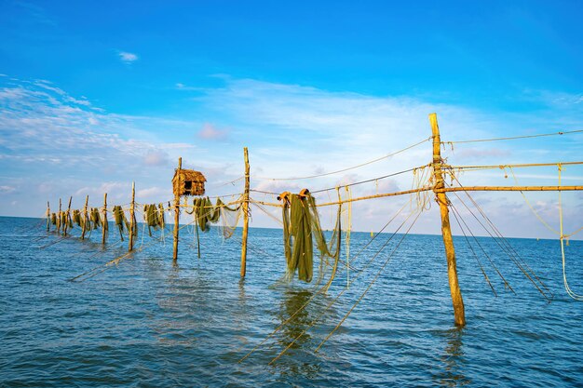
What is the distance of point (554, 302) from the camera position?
65.6ft

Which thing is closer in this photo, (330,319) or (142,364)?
(142,364)

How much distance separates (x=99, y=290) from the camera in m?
16.7

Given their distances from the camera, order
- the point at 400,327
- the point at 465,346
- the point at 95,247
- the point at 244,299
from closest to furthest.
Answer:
the point at 465,346
the point at 400,327
the point at 244,299
the point at 95,247

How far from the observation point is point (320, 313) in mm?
14727

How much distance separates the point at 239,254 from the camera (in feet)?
144

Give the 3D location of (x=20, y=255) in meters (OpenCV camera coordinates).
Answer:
(-22.68, 5.14, 30.25)

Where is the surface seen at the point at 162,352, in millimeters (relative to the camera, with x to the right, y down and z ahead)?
(-3410, 4185, 9570)

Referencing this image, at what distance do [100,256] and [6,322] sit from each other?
69.0ft

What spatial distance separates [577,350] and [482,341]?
3154 mm

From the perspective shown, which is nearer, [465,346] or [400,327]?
[465,346]

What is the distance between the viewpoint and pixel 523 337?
12953 mm

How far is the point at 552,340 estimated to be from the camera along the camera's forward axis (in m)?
12.9

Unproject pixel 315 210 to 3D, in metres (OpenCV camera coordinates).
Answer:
(0.87, 0.61, 13.23)

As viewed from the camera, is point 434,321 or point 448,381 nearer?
point 448,381

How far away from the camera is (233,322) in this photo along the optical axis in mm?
12531

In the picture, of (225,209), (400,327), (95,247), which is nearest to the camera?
(400,327)

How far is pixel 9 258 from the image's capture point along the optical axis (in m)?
28.0

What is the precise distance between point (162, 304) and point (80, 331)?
12.5ft

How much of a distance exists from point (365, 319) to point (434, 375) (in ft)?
17.3

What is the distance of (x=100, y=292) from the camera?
53.4 feet

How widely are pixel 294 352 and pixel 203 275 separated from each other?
13817mm

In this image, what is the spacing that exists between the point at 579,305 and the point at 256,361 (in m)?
19.2
